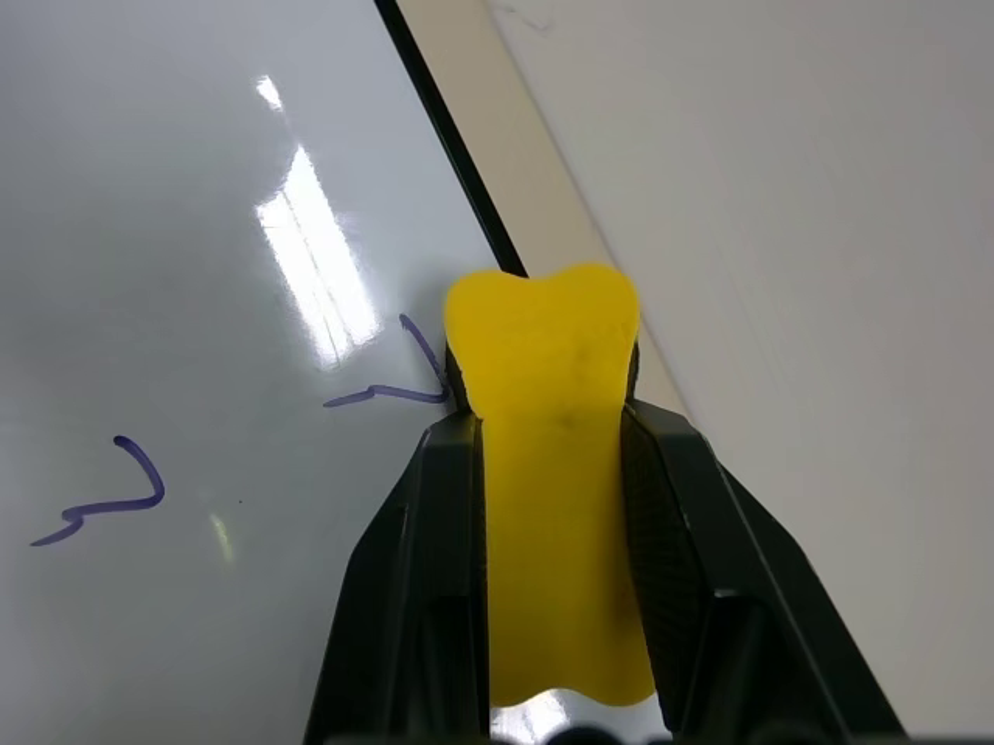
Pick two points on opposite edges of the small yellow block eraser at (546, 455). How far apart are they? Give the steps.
Actual size ≈ 6.3 cm
Endpoints: (540, 277), (556, 686)
Size in pixels = √((556 - 540)² + (686 - 277)²) = 409 px
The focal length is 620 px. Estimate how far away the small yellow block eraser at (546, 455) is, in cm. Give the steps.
Depth = focal length × actual size / size in pixels = 620 × 6.3 / 409 = 9.6 cm
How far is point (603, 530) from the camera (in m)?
0.090
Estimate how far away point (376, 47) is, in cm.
12.0
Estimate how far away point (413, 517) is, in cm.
6.9
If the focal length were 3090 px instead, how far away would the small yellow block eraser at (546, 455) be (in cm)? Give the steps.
Depth = focal length × actual size / size in pixels = 3090 × 6.3 / 409 = 47.6 cm
